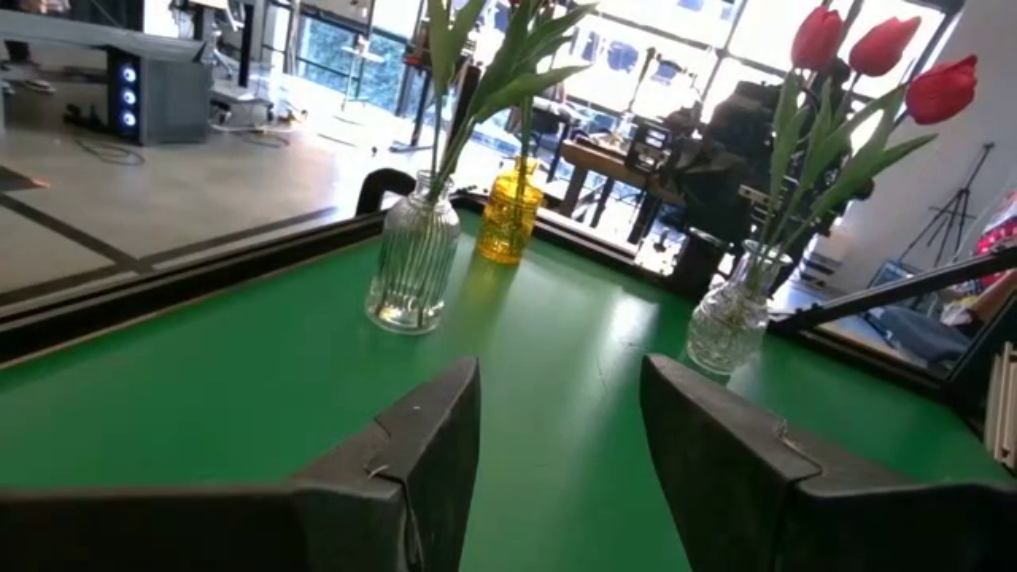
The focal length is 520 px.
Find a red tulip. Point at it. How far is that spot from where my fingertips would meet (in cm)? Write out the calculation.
Where the fingertips would meet: at (561, 381), depth ≈ 11.0 cm
Red tulip: at (941, 89), depth ≈ 36.8 cm
Forward = object depth - fingertip depth = 36.8 - 11.0 = 25.8 cm
Right of the fingertips ≈ 29.9 cm
Down from the fingertips ≈ -16.4 cm
Straight-line distance = √(forward² + right² + down²) = √(25.8² + 29.9² + (-16.4)²) = 42.8 cm
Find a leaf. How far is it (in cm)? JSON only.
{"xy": [528, 85], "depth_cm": 38.3}
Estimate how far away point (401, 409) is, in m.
0.08
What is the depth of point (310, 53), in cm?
484.8
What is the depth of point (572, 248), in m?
0.76
